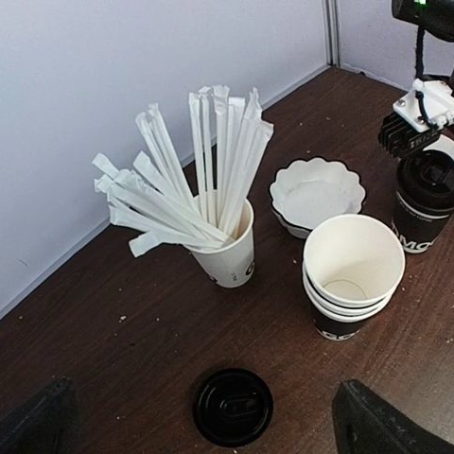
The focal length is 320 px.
<question>What planar nudge makes the fingers point straight at the black lid at (234, 401)?</question>
<answer>Move 3.1 cm to the right and 21.2 cm down.</answer>
<question>Tell me which way, left or right, the TCP should go for the cup at (353, 254).</question>
<answer>My answer: right.</answer>
<question>Does the TCP fall short of the cup at (353, 254) after 10 cm along its heading? True or false?</question>
<answer>True</answer>
